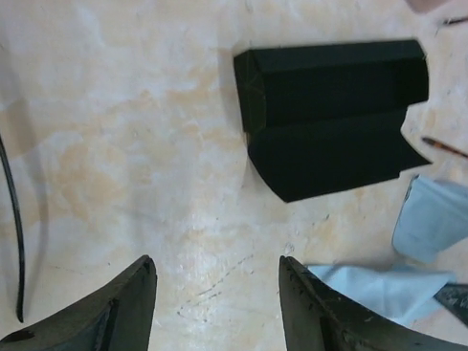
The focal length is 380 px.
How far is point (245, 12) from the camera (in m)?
0.260
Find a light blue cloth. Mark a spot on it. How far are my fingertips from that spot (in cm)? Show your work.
Where the fingertips would meet: pixel (217, 266), depth ~ 14.9 cm
Light blue cloth: pixel (443, 212), depth ~ 34.5 cm
Ahead = object depth - fingertip depth = 34.5 - 14.9 = 19.6 cm
Right of the fingertips ~ 21.1 cm
Down from the fingertips ~ -2.5 cm
Total distance = sqrt(ahead**2 + right**2 + down**2) = sqrt(19.6**2 + 21.1**2 + (-2.5)**2) = 28.9 cm
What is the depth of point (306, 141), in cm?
27.8
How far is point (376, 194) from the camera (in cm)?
32.4
